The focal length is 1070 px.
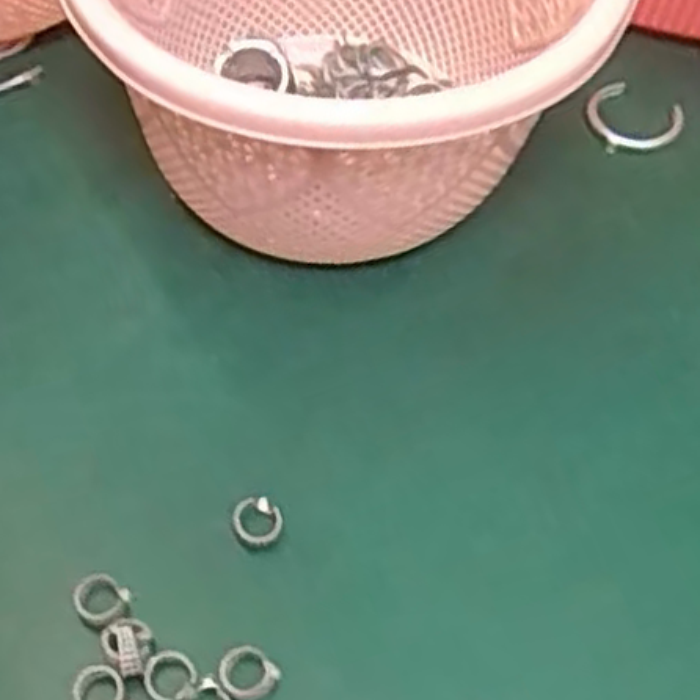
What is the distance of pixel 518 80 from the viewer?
25.8 centimetres

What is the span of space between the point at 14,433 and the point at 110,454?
1.11 inches

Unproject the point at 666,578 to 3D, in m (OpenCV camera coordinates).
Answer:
(0.079, 0.058, 0.285)

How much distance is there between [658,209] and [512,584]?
0.139 meters

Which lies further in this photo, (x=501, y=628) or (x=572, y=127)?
(x=572, y=127)

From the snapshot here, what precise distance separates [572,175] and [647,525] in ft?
0.408

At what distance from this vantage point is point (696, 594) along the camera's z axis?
283mm

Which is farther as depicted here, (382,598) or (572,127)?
(572,127)

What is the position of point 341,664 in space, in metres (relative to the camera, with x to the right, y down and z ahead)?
(-0.003, 0.077, 0.263)

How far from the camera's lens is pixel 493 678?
26.5cm

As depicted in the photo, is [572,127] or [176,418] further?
[572,127]

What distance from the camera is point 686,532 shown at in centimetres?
29.3

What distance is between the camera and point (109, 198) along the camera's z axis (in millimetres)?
337

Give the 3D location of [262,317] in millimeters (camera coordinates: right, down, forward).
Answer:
(-27, -10, 320)

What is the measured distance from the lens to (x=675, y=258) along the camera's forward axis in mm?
342

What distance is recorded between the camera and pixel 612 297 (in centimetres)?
33.2

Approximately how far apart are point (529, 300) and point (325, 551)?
0.102 metres

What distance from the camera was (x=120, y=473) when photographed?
288 mm

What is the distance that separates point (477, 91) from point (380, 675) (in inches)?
5.54

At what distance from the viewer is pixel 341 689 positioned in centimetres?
25.7

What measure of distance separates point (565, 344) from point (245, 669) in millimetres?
135
